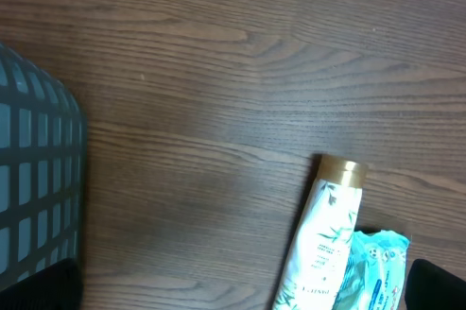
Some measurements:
Question: Give me the in-plane correction for aiming the gripper at the packet at (367,301). Tell me briefly.
Answer: Move the gripper 5.4 inches to the right and 7.9 inches down.

Question: Along the approach axis only, how far from the fingertips to the packet at (367,301)? Tell me briefly.
Answer: About 6.4 inches.

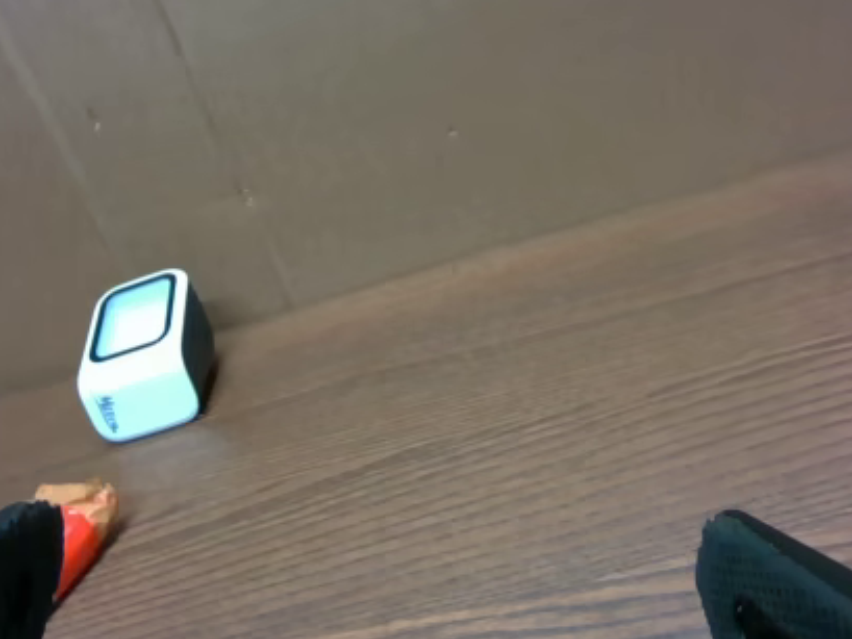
Question: Along the approach axis only, how far from the fingertips to the orange-edged packet? Tell me briefly.
Answer: About 10.8 inches.

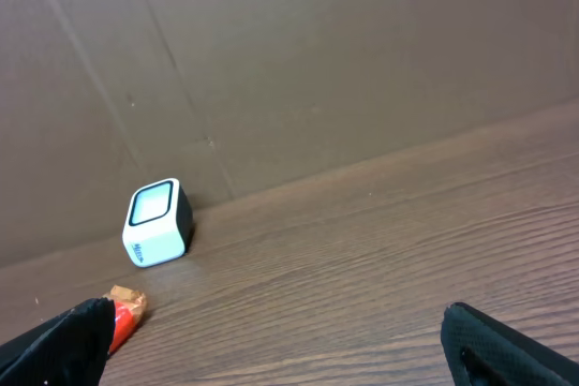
Question: Along the approach axis only, how far from the fingertips to the orange-edged packet? Tell me briefly.
Answer: About 10.5 inches.

